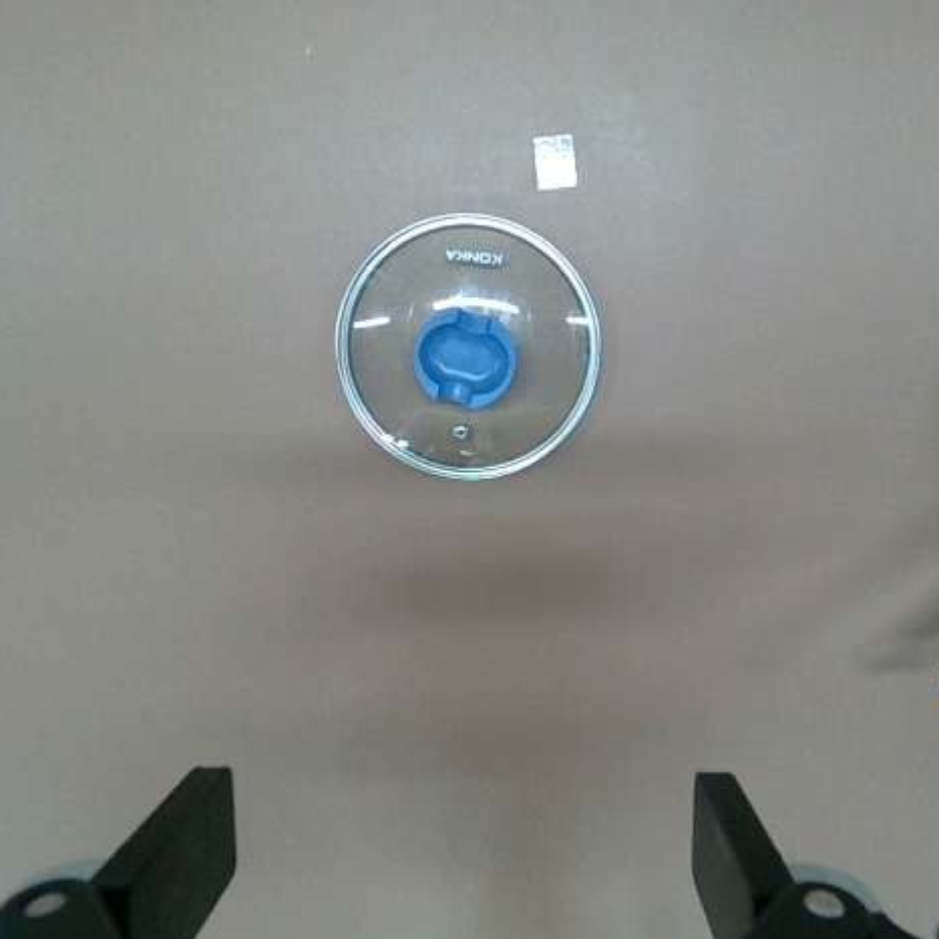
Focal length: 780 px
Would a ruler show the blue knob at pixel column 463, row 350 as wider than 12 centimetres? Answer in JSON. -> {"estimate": false}
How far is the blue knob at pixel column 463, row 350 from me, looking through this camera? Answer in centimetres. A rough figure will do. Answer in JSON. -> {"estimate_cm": 47}
